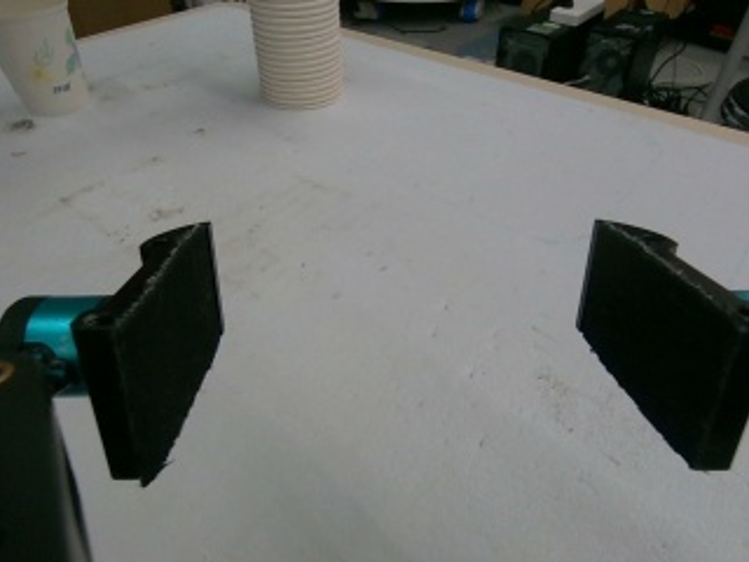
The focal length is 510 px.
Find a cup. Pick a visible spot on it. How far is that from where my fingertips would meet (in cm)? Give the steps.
Where the fingertips would meet: at (400, 310), depth ≈ 11.2 cm
Cup: at (296, 24), depth ≈ 38.8 cm
Ahead = object depth - fingertip depth = 38.8 - 11.2 = 27.6 cm
Right of the fingertips ≈ -5.8 cm
Down from the fingertips ≈ -20.2 cm
Total distance = √(ahead² + right² + down²) = √(27.6² + (-5.8)² + (-20.2)²) = 34.7 cm
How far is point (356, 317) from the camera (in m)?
0.252
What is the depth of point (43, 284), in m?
0.275
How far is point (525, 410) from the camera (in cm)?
21.0
